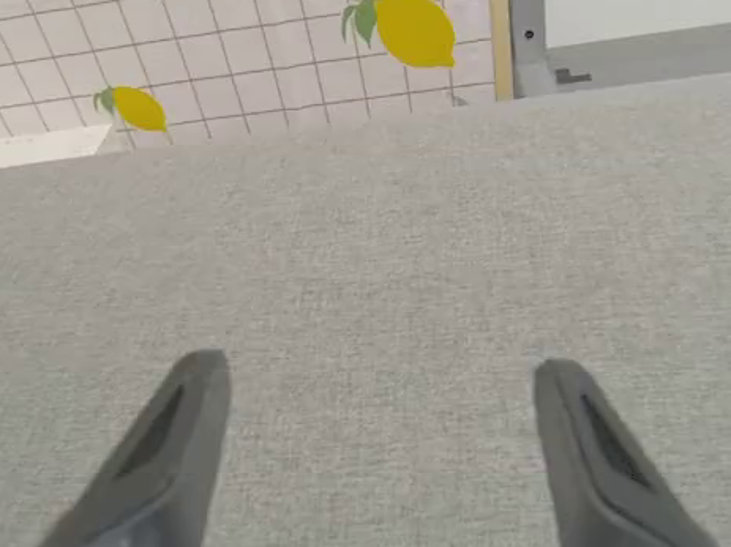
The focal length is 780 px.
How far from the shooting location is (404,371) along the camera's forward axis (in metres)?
0.233

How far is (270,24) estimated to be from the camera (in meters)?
0.847

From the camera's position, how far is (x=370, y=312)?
0.257 meters

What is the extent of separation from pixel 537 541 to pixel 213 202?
0.689ft

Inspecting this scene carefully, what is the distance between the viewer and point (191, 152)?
382 millimetres

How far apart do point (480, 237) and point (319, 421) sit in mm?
96

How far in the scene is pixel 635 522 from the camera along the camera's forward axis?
0.080 metres

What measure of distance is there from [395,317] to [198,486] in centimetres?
16.3

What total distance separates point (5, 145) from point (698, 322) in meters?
0.903

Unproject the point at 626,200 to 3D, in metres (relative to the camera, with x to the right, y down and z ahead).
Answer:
(0.093, -0.026, 0.283)

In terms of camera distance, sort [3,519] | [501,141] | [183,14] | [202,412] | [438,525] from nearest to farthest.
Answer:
1. [202,412]
2. [438,525]
3. [3,519]
4. [501,141]
5. [183,14]

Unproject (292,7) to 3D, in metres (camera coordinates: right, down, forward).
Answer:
(-0.076, -0.281, 0.831)

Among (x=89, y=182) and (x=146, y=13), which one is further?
(x=146, y=13)

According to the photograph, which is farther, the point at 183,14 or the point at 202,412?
the point at 183,14

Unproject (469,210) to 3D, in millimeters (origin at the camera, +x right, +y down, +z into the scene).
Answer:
(39, -24, 296)

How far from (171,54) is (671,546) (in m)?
0.880

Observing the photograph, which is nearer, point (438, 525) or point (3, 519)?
point (438, 525)

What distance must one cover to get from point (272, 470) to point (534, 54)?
906mm

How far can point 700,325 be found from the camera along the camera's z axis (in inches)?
8.90

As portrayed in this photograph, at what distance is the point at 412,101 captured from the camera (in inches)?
34.92

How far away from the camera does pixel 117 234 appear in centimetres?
32.8

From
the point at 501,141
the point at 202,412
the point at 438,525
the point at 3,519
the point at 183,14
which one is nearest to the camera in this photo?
the point at 202,412

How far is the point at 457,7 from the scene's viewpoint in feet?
2.685
